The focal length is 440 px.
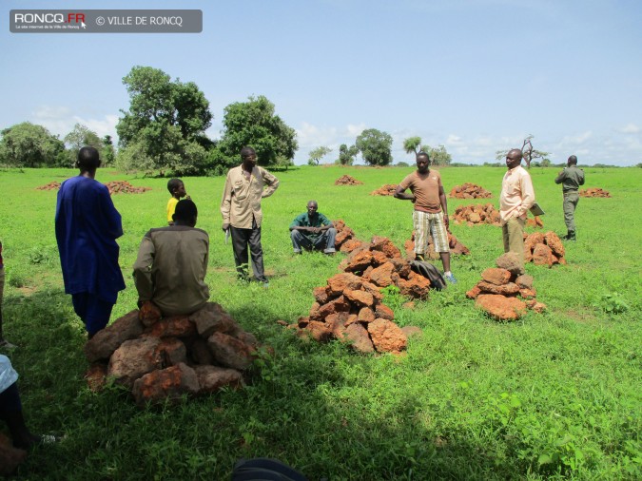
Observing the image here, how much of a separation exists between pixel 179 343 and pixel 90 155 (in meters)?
2.03

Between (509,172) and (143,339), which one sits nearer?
(143,339)

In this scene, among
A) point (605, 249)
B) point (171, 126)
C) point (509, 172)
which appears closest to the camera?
point (509, 172)

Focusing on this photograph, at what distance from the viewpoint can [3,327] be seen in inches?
213

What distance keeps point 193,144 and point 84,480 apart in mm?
43343

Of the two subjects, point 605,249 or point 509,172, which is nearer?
point 509,172

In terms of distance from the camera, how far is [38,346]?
15.8 feet

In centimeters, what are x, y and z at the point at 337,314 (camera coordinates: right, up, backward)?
(19, -88, -520)

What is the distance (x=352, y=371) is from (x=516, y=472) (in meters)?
1.65

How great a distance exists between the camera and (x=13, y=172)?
42344mm

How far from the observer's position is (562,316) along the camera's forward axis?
5.81 meters

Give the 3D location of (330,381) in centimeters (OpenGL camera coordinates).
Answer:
(9, -132, -406)

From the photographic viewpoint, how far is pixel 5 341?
4828mm

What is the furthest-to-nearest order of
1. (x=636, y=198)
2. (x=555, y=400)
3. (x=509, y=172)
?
1. (x=636, y=198)
2. (x=509, y=172)
3. (x=555, y=400)

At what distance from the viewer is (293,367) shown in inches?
167

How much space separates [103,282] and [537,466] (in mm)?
4033

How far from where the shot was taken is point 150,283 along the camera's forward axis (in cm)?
398

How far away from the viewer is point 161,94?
1699 inches

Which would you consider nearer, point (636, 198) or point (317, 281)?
point (317, 281)

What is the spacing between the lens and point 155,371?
3.62 m

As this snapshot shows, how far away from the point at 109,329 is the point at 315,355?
6.44ft

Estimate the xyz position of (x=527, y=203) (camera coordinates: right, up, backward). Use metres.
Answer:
(3.26, 0.58, -6.89)

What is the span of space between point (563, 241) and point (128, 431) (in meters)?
11.1
